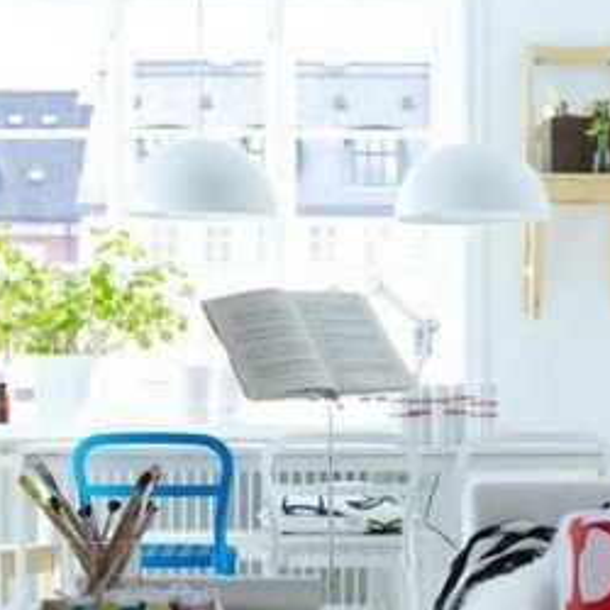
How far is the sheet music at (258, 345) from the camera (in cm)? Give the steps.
Edges: (242, 291), (290, 400)
Real span ≈ 25.2 cm
Span in pixels = √((290 − 242)² + (400 − 291)²) = 119 px
Focal length ≈ 2060 px
Distance from the camera = focal length × real span ÷ span in pixels = 2060 × 25.2 ÷ 119 = 436.2 cm
